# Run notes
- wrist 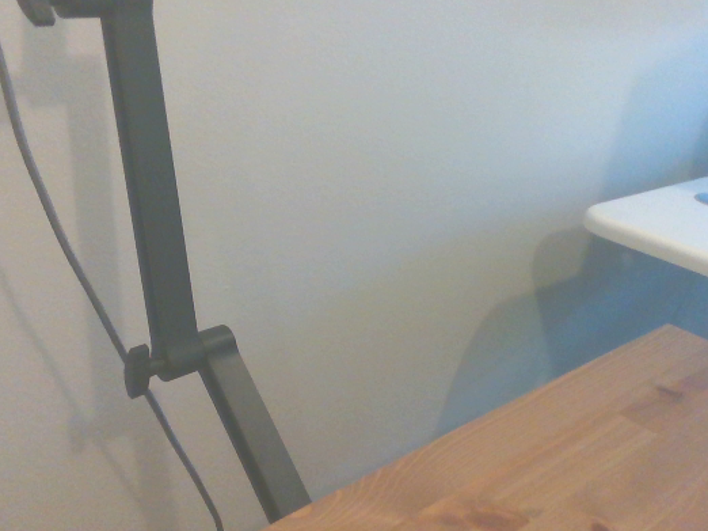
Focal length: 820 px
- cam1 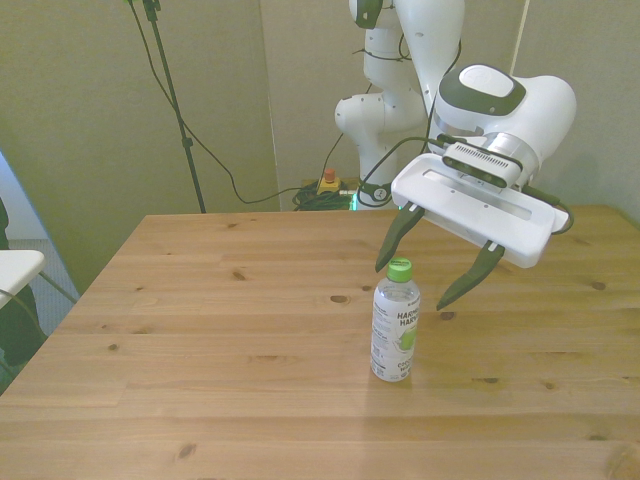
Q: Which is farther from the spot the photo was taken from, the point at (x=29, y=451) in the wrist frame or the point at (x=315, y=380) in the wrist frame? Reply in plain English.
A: The point at (x=315, y=380) in the wrist frame.
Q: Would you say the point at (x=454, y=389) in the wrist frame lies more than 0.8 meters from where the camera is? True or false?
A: True
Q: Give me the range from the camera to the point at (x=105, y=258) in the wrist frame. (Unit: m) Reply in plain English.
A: Close to 0.654 meters.
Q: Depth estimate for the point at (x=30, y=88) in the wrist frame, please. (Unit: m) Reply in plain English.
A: Roughly 0.569 meters.
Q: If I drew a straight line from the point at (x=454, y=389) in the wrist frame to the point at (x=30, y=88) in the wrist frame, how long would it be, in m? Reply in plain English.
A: Roughly 0.702 meters.
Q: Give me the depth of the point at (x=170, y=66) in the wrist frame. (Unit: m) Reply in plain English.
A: The depth is 0.632 meters.
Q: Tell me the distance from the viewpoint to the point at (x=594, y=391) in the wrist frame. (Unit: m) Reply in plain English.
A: I'd say 0.627 meters.
